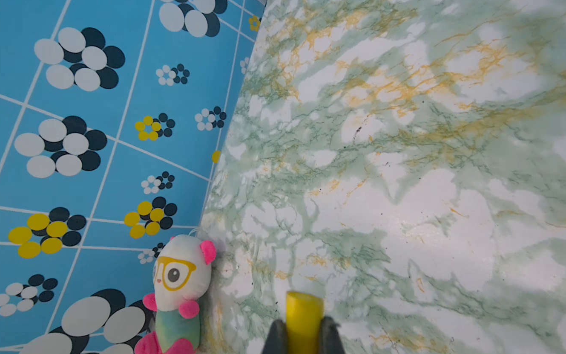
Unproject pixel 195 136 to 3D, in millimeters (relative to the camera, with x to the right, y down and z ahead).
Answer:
(-184, -82, 610)

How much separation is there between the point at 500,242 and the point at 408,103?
0.506 ft

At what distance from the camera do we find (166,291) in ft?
1.528

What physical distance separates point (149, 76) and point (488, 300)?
0.578 meters

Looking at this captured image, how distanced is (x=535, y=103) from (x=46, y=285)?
0.717 m

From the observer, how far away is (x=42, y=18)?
16.80 inches

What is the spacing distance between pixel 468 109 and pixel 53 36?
0.569 m

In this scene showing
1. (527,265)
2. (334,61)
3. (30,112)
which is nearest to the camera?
(527,265)

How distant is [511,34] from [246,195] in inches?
15.19

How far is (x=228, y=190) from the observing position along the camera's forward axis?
1.752ft

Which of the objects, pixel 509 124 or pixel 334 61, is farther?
pixel 334 61

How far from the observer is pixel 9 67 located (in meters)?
0.416

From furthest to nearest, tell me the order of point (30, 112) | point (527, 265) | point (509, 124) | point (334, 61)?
point (30, 112) → point (334, 61) → point (509, 124) → point (527, 265)

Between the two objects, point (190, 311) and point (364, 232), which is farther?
point (190, 311)

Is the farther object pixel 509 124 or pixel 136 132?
pixel 136 132

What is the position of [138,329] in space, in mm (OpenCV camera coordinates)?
(-308, 302, 621)

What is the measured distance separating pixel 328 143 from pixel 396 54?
12.7 cm

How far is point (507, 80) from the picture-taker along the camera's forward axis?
248 millimetres

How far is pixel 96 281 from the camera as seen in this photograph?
0.555 m

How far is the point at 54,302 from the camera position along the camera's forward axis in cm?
52.0

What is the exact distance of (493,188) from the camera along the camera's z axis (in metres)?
0.239

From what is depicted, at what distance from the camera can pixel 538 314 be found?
204mm

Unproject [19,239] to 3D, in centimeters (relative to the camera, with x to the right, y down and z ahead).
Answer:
(-42.1, 9.2, 46.8)
